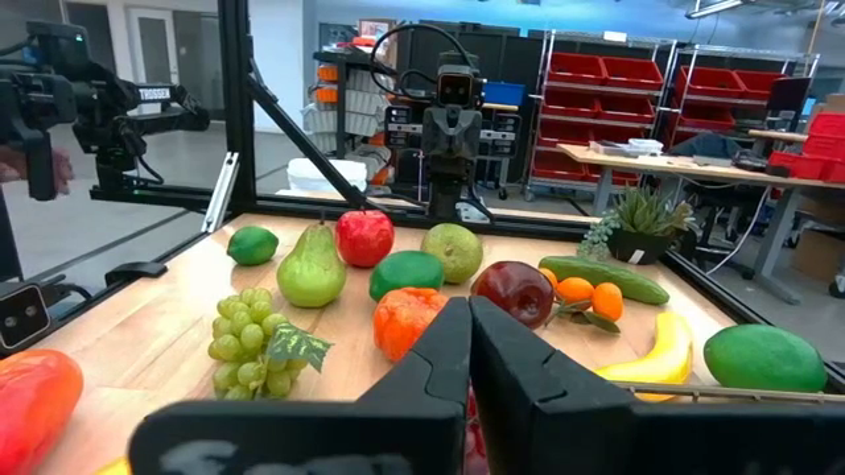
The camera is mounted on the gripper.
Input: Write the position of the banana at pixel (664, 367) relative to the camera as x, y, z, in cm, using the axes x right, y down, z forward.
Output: (20.3, 10.8, 35.7)
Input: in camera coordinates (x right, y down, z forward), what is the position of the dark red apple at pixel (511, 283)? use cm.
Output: (8.7, 4.3, 42.5)
